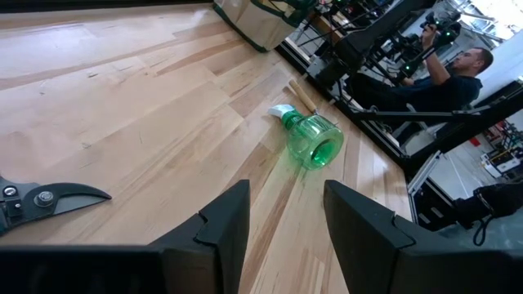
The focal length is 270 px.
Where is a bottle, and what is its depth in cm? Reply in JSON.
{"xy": [315, 142], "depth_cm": 42.3}
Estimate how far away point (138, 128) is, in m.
0.32
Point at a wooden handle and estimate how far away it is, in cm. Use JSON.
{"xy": [295, 86], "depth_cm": 65.6}
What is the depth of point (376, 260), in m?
0.07
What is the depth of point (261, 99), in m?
0.54
